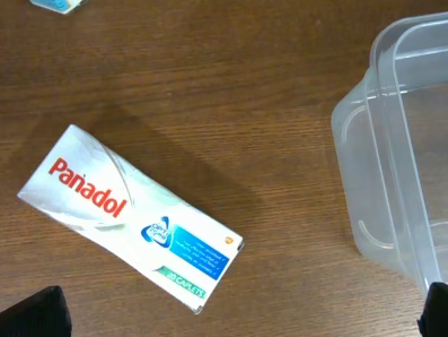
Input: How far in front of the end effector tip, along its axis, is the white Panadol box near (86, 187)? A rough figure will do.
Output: It's 0.11 meters.
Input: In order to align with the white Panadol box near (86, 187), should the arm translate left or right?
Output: Left, judging by the image.
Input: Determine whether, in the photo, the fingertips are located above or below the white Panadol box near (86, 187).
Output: In the photo, the fingertips are below the white Panadol box near (86, 187).
